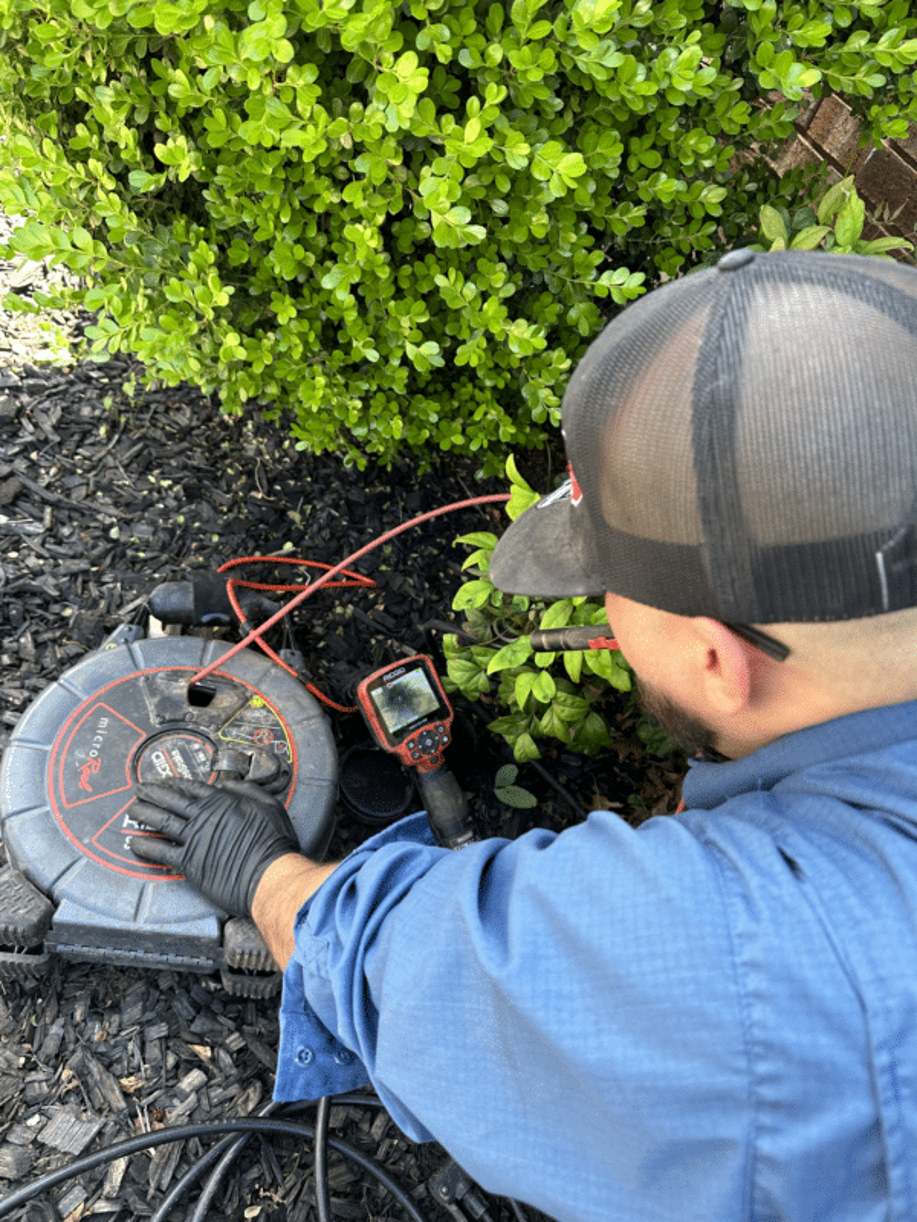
(1) Is the hat brim near <546, 555> less than 50 centimetres away from where the picture was taken?
Solution: no
(2) Say the depth of the spot at pixel <318, 255>. (in cm) Round it. Leave out the unit.
Solution: 101
(3) What's the z-distance of the black glove near <214, 836> from the camera? (in cm) Round it. Leave out the unit.
Solution: 94
(4) Distance of the spot at pixel <856, 509> from the lens? (in cm) Round it. Leave out the unit.
Solution: 58
(5) Given 26 centimetres, is the spot at pixel <735, 555> nearer the camera than that?
Solution: no
(6) The spot at pixel <589, 897> is how far from the camera? (in cm) Round it. Leave out the unit.
Solution: 60
(7) What's the straight distance from the spot at pixel <318, 255> over to the black glove near <214, 836>? (in cm) Round it. Leave out the unit.
Solution: 54
(8) Q: distance between the hat brim near <546, 555> and the spot at pixel <735, 555>? (in cm) Round it. Leave out the unit.
Solution: 20
